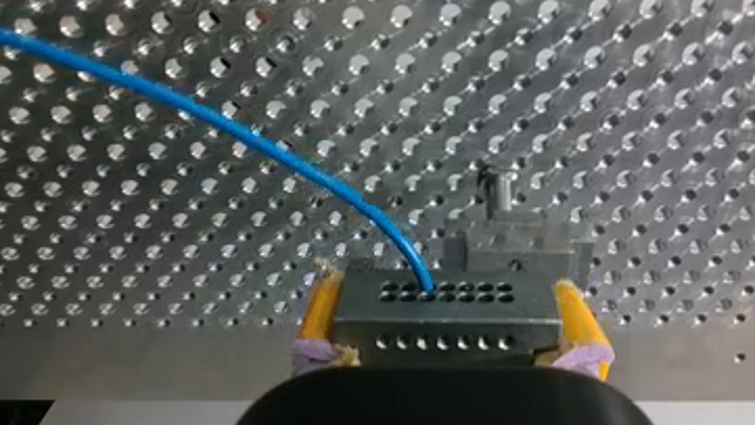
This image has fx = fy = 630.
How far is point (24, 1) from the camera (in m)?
0.262
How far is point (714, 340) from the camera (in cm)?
35.5
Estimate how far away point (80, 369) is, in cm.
38.9
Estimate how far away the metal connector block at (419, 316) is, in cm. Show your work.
Real size: about 4.0 cm
Endpoints: (337, 309), (560, 328)
Apparent size = sqrt((560 - 337)^2 + (328 - 309)^2) = 224 px
Depth = focal length * real size / apparent size = 630 * 4.0 / 224 = 11.2 cm
